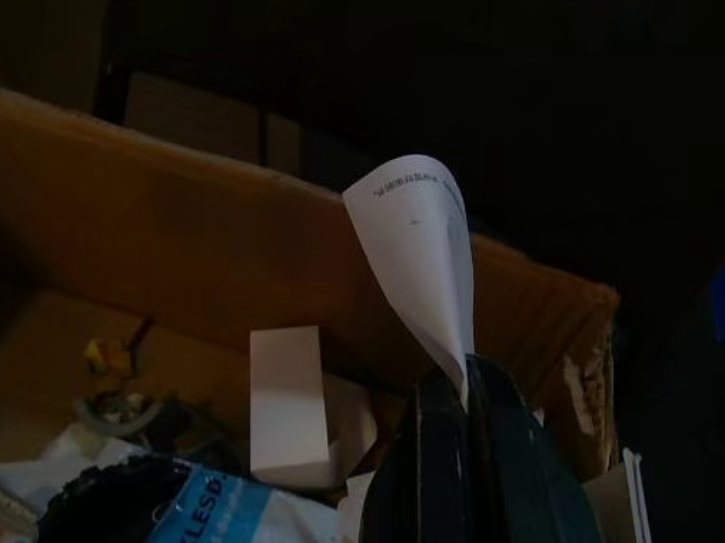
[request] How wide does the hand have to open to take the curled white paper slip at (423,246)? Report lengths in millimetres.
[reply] Just about 16 mm.
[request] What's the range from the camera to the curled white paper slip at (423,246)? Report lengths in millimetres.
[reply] I'd estimate 98 mm.
